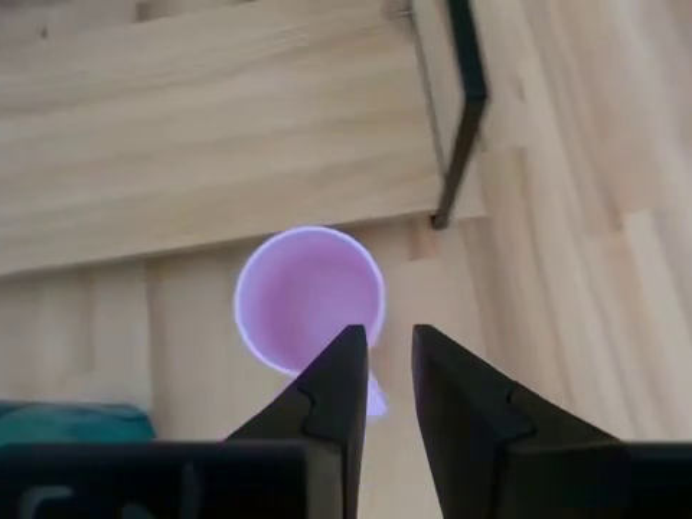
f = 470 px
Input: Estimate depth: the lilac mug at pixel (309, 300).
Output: 35.5 centimetres or so.
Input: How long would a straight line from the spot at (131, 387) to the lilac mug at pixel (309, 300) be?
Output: My estimate is 15.1 centimetres.
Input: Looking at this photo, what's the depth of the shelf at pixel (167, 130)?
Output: Approximately 35.7 centimetres.
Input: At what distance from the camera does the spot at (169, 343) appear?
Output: It's roughly 36.1 centimetres from the lens.
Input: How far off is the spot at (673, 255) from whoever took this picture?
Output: I'd say 33.9 centimetres.
